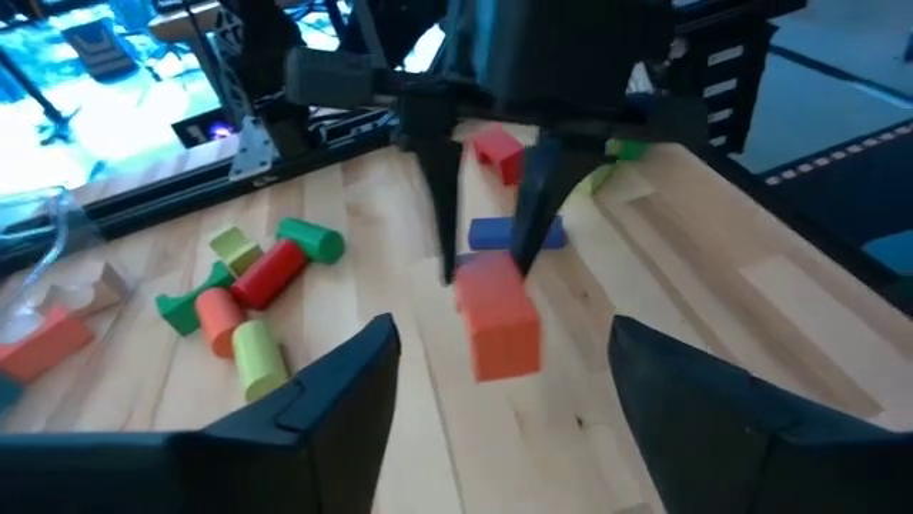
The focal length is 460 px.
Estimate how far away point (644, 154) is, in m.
0.423
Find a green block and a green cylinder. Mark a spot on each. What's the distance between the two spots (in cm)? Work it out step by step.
Green block: at (176, 306), depth ≈ 37.2 cm
Green cylinder: at (321, 242), depth ≈ 39.3 cm
Difference across the image ≈ 12.4 cm
Depth difference = 39.3 - 37.2 = 2.1 cm
Total distance = √(difference across the image² + depth difference²) = √(12.4² + 2.1²) = 12.6 cm
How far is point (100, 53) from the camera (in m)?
3.466
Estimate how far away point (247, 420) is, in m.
0.061
